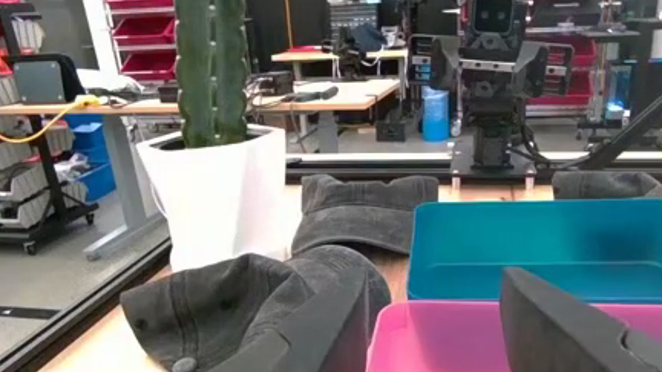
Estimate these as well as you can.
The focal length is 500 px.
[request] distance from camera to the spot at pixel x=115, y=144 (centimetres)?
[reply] 267.6 centimetres
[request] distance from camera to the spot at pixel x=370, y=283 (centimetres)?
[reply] 44.3 centimetres
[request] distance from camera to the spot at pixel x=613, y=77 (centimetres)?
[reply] 316.8 centimetres
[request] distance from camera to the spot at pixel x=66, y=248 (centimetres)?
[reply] 270.0 centimetres
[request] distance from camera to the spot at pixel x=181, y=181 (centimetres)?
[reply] 48.9 centimetres
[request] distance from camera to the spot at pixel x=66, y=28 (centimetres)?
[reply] 437.4 centimetres
